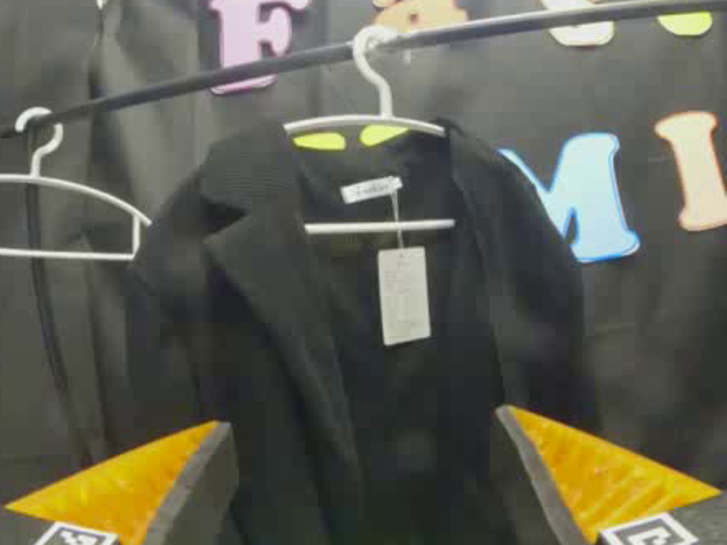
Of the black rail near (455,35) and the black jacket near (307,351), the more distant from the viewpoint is the black rail.
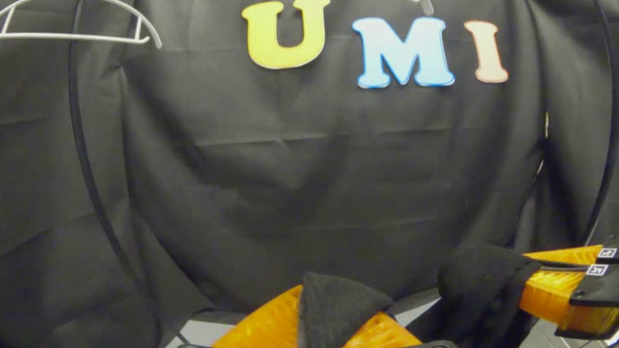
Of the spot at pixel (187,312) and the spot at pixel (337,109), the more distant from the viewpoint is the spot at pixel (187,312).
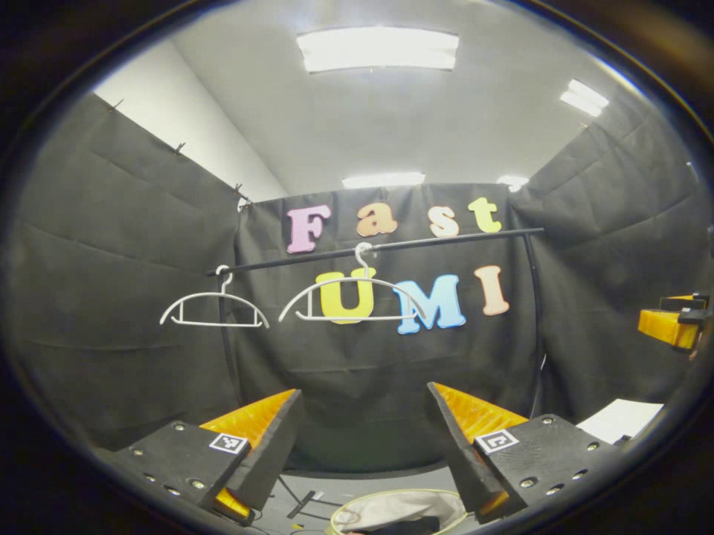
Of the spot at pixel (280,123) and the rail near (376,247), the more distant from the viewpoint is the spot at pixel (280,123).
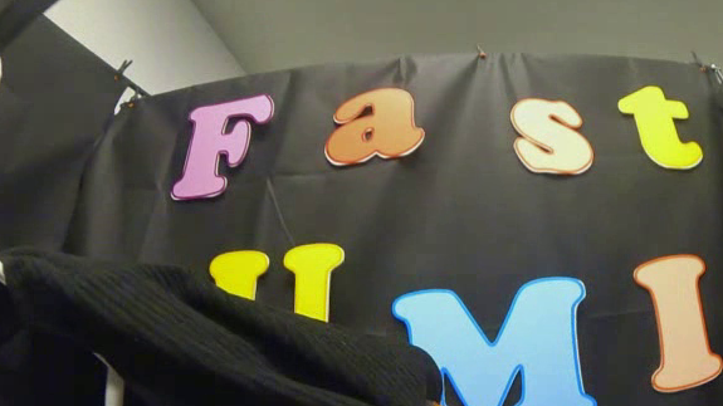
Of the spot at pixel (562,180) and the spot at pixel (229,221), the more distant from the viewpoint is the spot at pixel (229,221).
